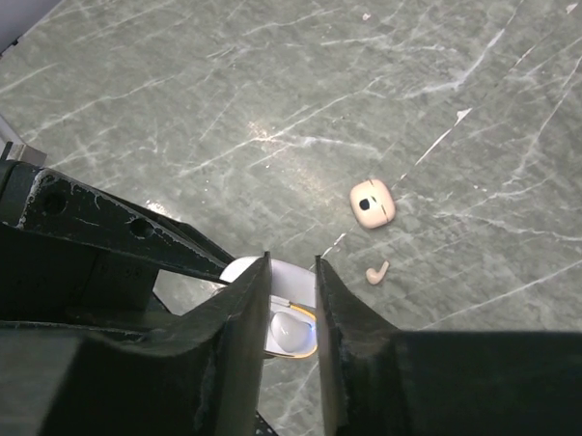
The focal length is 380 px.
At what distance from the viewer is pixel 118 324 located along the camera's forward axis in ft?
0.495

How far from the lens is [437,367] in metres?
0.031

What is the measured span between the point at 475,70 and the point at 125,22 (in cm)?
46.4

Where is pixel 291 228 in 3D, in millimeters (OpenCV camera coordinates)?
(1, 12, 453)

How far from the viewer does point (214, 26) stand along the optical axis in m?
0.505

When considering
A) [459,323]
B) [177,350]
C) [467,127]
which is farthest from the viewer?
[467,127]

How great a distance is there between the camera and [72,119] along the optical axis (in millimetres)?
508

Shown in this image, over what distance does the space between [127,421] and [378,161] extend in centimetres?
43.8

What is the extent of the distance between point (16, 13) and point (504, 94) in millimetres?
661

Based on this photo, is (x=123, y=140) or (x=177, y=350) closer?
(x=177, y=350)

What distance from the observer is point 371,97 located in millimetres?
467

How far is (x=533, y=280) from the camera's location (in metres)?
0.414

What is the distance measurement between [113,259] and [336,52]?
0.405m

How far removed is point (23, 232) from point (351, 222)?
0.352m

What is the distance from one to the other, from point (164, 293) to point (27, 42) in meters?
0.402

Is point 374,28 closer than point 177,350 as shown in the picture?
No

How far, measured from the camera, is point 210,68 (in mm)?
496

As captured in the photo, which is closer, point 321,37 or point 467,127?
point 467,127

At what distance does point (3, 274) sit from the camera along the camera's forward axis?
13.1cm

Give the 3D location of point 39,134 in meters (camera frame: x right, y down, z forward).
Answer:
(-0.333, -0.110, 0.510)

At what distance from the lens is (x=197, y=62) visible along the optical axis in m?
0.500

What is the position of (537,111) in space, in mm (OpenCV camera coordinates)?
(295, -128, 442)

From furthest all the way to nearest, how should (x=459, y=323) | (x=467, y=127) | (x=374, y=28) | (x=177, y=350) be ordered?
(x=374, y=28) → (x=467, y=127) → (x=459, y=323) → (x=177, y=350)
